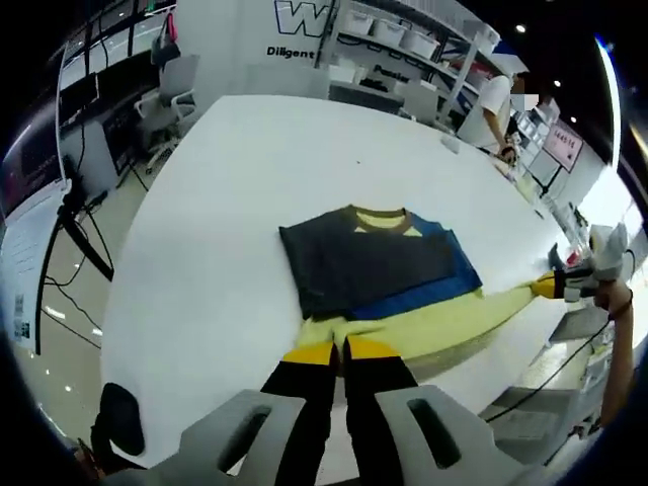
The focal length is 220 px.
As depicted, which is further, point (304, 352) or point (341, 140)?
point (341, 140)

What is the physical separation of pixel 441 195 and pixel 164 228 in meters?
0.637

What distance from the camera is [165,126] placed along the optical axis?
1111 mm

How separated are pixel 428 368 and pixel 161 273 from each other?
39.4 centimetres

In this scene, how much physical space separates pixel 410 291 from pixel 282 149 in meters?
0.421

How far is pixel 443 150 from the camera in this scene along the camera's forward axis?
2.644 feet

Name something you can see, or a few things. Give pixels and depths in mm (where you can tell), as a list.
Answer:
- person (493, 97)
- garment (377, 265): 318 mm
- white worktop (213, 203): 333 mm

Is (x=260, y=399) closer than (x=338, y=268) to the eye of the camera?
Yes

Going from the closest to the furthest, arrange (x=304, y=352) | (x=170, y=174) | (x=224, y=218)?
(x=304, y=352), (x=224, y=218), (x=170, y=174)

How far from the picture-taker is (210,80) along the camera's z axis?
1.257m

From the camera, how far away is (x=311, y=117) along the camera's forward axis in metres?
0.658

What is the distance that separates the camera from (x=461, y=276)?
0.348 m

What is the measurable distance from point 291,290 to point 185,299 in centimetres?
14.4

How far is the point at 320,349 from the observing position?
96 mm

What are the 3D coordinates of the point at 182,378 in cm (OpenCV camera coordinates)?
(-16.8, 15.5, 16.7)

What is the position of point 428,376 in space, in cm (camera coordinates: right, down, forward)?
(13.4, 17.9, 22.6)

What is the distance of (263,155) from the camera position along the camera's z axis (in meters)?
0.450

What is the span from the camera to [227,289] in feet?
0.824
